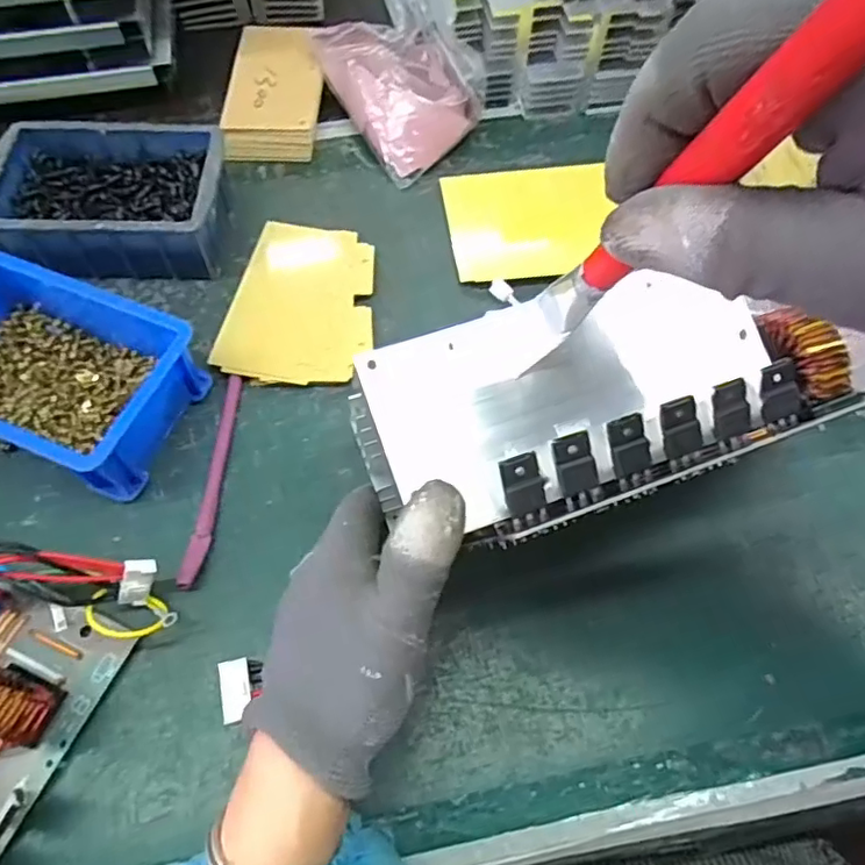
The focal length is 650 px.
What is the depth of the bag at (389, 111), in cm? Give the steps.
Edges: (316, 30), (419, 178)
Real size ≈ 13.7 cm
Size in pixels = √((419 - 316)² + (178 - 30)²) = 180 px
Depth = focal length × real size / size in pixels = 650 × 13.7 / 180 = 49.5 cm
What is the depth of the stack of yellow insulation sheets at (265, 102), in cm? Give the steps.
Edges: (271, 26), (271, 162)
Real size ≈ 10.5 cm
Size in pixels = 162 - 26 = 136 px
Depth = focal length × real size / size in pixels = 650 × 10.5 / 136 = 50.2 cm
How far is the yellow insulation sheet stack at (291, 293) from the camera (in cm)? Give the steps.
Edges: (212, 345), (373, 344)
Real size ≈ 10.5 cm
Size in pixels = √((373 - 212)² + (345 - 344)²) = 161 px
Depth = focal length × real size / size in pixels = 650 × 10.5 / 161 = 42.4 cm
